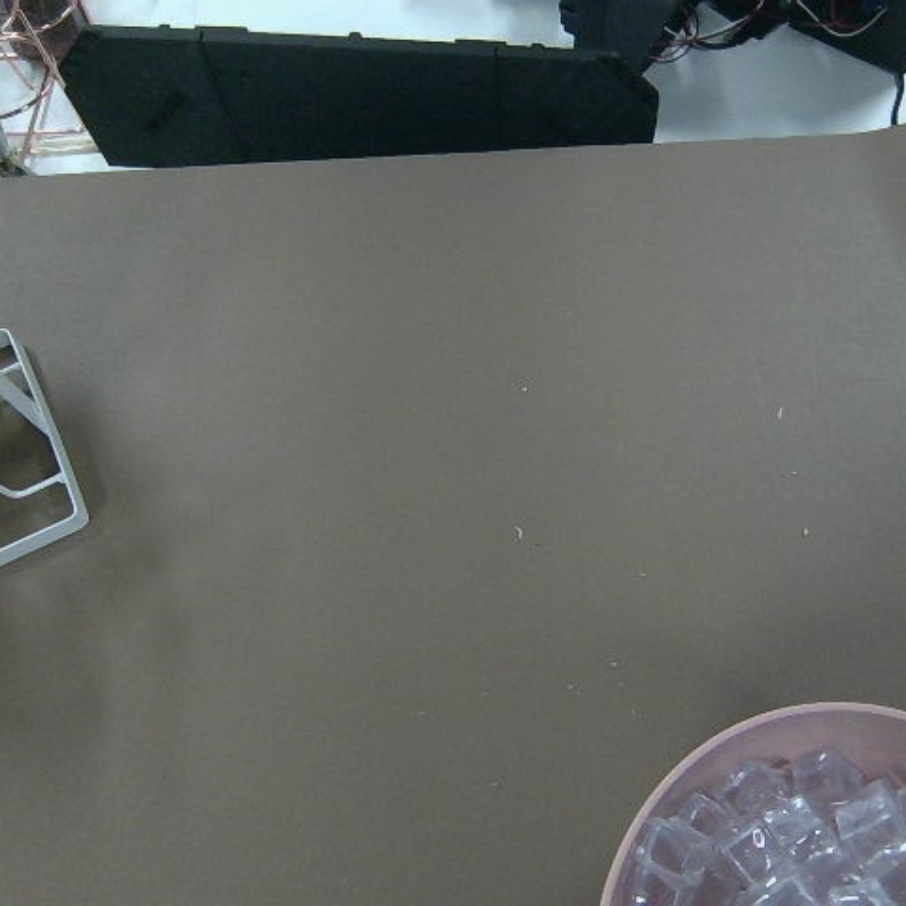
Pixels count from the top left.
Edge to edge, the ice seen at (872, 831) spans 27 millimeters.
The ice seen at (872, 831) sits 360 millimeters from the camera.
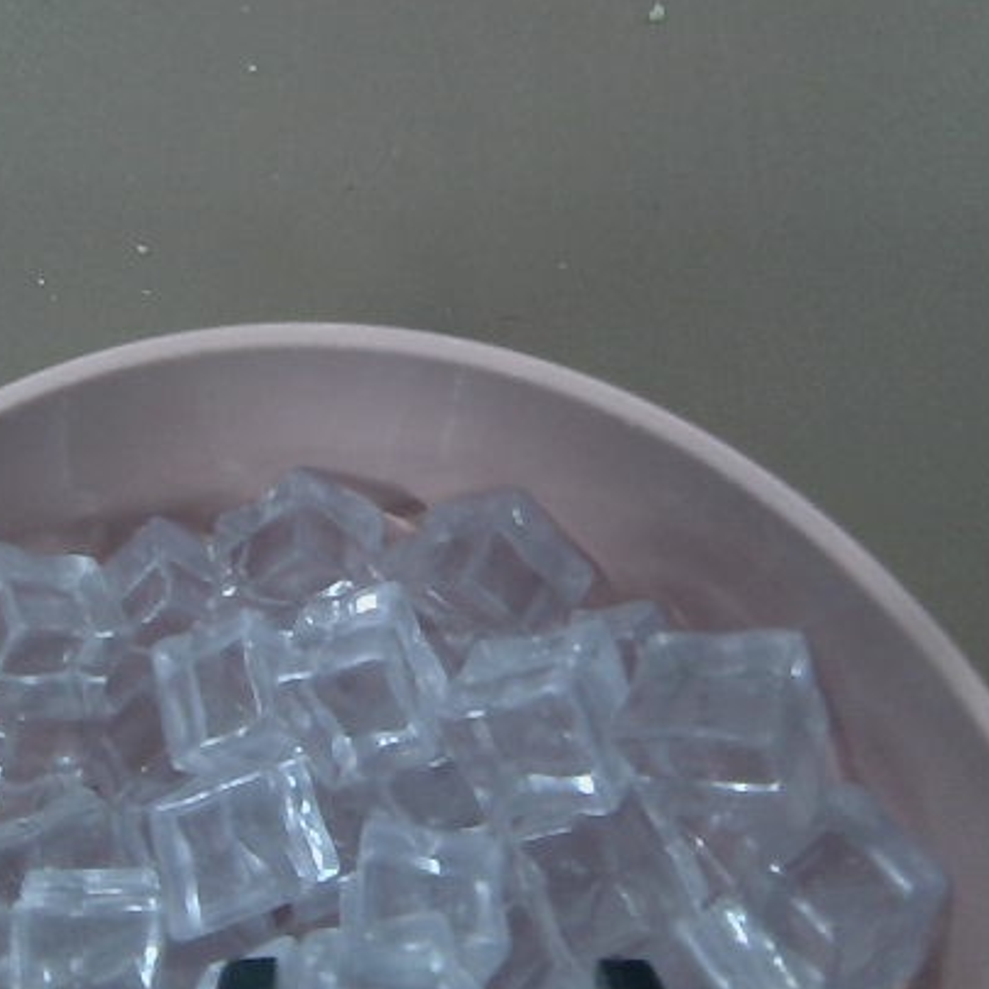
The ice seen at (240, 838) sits 176 millimeters from the camera.
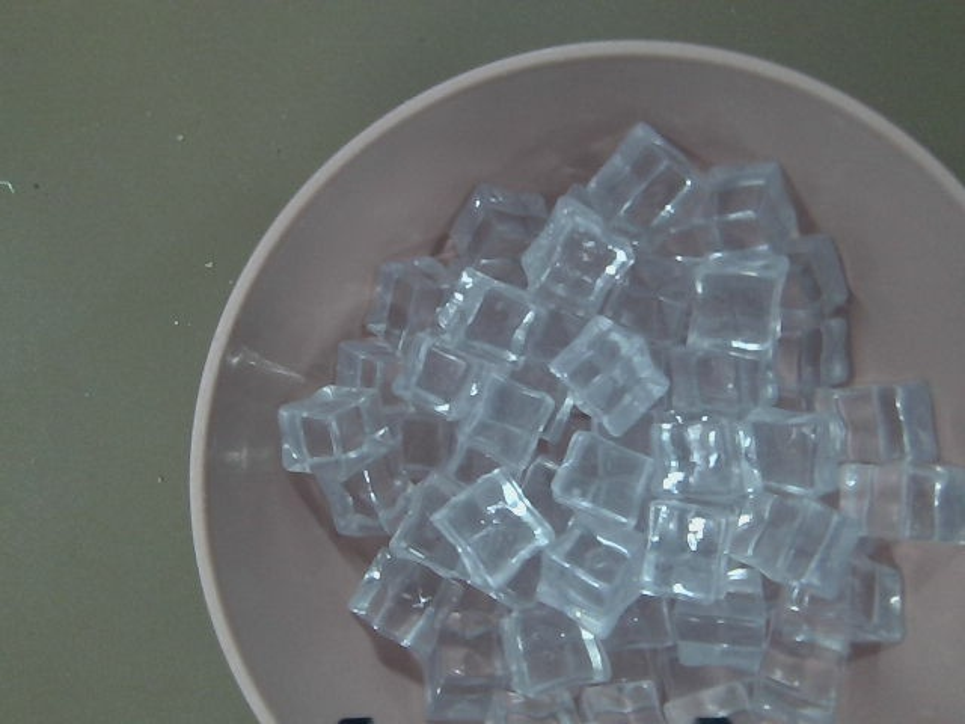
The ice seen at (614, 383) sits 195 millimeters from the camera.
